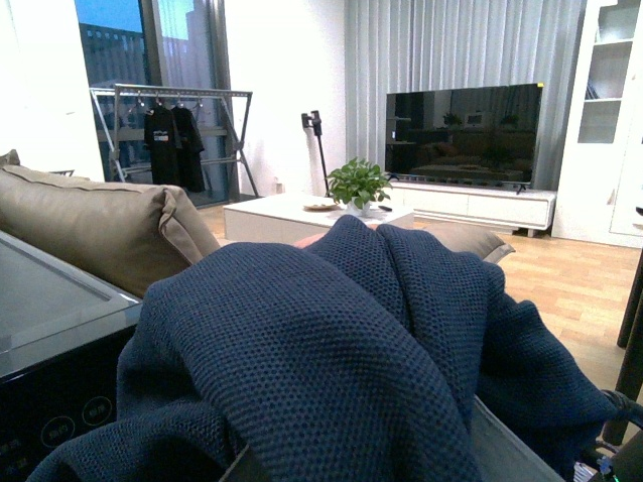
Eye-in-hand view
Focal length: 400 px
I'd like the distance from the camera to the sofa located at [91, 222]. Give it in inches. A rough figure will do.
28 in
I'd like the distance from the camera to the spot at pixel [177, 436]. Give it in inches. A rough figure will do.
3 in
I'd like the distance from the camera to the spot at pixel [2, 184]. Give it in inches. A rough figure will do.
39 in
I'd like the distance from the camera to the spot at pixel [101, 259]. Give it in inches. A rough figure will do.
28 in
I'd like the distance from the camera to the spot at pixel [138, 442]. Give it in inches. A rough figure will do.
4 in
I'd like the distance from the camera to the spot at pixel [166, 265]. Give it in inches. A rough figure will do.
27 in
